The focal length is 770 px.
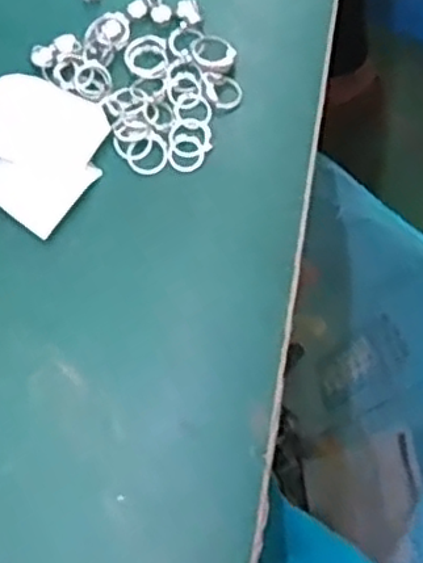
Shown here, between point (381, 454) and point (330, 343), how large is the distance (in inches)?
4.83

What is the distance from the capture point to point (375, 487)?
0.848 meters

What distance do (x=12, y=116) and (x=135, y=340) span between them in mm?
142

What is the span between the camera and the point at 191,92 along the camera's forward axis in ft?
1.365

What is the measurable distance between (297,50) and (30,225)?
7.03 inches

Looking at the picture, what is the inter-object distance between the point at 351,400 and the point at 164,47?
1.796 ft

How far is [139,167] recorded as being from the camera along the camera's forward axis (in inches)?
16.04

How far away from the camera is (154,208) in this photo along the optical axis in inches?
15.91

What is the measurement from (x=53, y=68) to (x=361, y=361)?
497 mm

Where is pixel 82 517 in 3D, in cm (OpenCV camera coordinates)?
(-5.8, 10.1, 35.8)

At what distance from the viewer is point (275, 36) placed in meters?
0.429

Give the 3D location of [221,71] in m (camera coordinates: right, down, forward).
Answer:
(0.006, -0.117, 0.420)

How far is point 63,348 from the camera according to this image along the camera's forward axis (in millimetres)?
383

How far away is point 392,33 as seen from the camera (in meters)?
1.118

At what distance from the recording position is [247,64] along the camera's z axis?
1.387ft

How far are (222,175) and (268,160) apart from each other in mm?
25

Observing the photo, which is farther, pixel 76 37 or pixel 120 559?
pixel 76 37

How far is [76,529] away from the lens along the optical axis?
0.357 meters

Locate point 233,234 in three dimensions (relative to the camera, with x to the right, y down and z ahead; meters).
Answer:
(0.011, -0.025, 0.399)

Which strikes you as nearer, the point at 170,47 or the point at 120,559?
the point at 120,559
